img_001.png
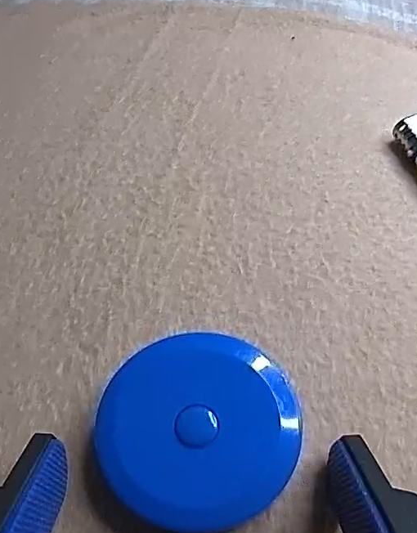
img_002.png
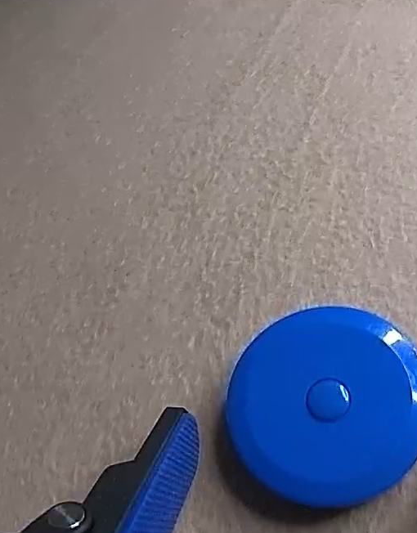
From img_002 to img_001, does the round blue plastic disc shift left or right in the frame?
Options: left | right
left
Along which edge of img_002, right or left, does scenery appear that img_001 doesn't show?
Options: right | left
left
